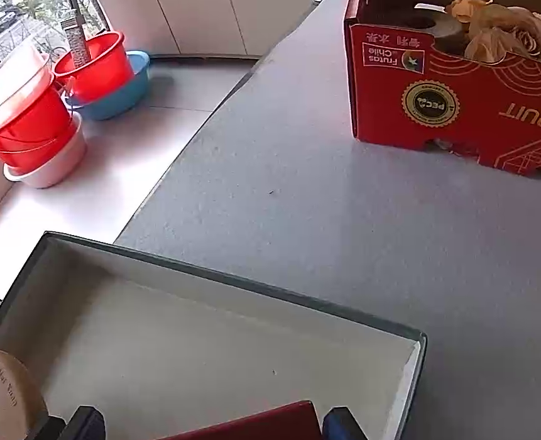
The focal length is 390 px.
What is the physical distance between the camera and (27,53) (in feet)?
2.985

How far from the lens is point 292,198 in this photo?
0.763 feet

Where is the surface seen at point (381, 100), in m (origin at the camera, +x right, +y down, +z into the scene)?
(0.067, -0.074, 0.222)

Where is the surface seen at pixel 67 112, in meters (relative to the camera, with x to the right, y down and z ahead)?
(-0.647, -0.394, 1.137)

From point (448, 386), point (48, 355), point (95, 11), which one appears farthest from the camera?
point (95, 11)

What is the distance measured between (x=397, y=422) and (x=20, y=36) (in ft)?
5.389

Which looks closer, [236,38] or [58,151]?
[58,151]

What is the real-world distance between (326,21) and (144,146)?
92.5cm

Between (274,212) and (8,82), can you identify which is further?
(8,82)

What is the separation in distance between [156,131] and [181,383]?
116.0cm

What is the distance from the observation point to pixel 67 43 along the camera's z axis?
1250 millimetres

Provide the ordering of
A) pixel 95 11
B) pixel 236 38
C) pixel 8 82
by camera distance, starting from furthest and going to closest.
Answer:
pixel 95 11, pixel 236 38, pixel 8 82

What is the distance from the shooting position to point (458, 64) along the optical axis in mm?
182

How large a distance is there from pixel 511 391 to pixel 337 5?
0.419 meters

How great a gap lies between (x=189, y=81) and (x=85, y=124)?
1.401ft

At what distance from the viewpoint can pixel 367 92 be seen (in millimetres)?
221

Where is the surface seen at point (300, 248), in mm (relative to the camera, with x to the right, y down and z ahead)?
(16, 15, 210)

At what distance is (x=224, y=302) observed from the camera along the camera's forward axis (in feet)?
0.593

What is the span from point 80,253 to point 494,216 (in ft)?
0.800

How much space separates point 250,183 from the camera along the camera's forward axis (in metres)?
0.245

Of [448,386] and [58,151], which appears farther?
[58,151]

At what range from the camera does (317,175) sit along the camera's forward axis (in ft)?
0.792

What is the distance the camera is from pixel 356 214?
220 millimetres
